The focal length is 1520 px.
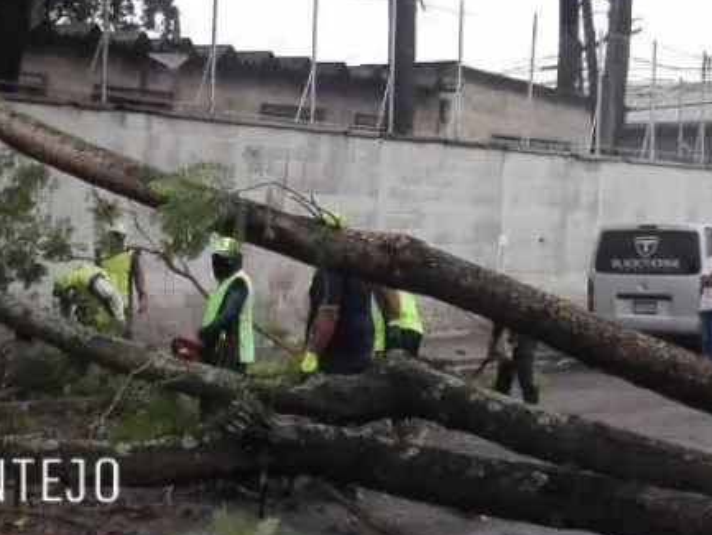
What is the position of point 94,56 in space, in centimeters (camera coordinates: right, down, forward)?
(-261, -210, 1500)

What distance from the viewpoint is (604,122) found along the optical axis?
23.4m

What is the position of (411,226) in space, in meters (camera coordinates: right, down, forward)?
(0.66, -0.51, 18.85)

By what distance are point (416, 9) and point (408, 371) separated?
42.2 feet

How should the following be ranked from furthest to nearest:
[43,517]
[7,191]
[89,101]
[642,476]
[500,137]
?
[500,137], [89,101], [7,191], [43,517], [642,476]

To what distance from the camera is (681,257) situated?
17.2 meters

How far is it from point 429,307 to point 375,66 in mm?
3187

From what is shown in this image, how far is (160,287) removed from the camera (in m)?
15.5

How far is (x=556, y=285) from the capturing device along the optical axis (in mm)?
21762

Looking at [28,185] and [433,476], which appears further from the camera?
[28,185]

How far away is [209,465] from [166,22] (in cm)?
977

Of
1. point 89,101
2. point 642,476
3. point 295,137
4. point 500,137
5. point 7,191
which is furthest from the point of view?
point 500,137

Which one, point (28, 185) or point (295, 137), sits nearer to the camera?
point (28, 185)

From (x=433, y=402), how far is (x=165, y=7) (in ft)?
33.3

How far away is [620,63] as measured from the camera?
2419 centimetres

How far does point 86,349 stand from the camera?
7843 millimetres

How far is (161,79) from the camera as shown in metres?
15.5

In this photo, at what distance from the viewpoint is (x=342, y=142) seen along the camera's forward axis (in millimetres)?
17802

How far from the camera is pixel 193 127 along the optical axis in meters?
15.6

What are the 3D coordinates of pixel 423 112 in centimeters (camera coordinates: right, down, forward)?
(83, -195, 1941)

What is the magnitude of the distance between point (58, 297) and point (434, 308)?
9947mm

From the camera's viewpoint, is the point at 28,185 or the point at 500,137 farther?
the point at 500,137

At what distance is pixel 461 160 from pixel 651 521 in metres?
13.8
